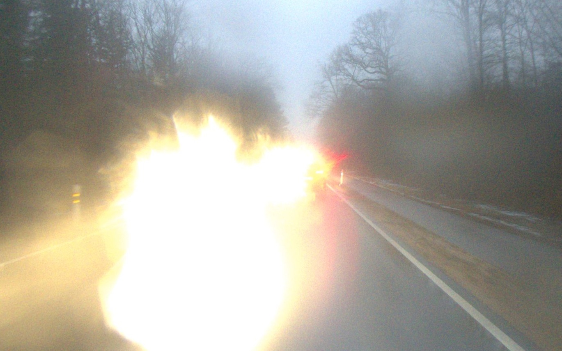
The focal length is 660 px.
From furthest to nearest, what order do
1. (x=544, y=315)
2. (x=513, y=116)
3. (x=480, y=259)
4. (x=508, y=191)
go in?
(x=513, y=116) > (x=508, y=191) > (x=480, y=259) > (x=544, y=315)

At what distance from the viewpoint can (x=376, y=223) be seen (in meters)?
17.0

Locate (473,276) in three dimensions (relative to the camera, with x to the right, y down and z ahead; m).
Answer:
(2.77, 1.40, 9.45)

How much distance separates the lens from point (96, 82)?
37907 mm

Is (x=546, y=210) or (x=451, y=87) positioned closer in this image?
(x=546, y=210)

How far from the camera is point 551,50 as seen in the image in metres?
23.8

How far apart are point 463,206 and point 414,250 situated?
15544 millimetres

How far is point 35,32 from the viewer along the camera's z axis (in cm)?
2700

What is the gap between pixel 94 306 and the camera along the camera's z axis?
24.0 feet

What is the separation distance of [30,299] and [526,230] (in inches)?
503

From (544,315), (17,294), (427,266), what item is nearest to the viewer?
(17,294)

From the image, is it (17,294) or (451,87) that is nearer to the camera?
(17,294)

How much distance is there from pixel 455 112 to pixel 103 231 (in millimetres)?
26973

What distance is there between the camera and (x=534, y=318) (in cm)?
680

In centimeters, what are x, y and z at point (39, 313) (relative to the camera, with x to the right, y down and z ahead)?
(-248, 135, 703)

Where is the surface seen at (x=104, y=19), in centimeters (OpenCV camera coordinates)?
(-984, -831, 3744)

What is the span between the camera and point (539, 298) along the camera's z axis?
26.6 feet

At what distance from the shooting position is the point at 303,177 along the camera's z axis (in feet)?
94.0

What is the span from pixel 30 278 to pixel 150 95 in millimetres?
43335

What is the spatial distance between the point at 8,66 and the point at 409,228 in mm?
13720

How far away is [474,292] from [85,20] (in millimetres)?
33169

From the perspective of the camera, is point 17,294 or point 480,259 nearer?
point 17,294

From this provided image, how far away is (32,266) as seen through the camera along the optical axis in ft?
22.7
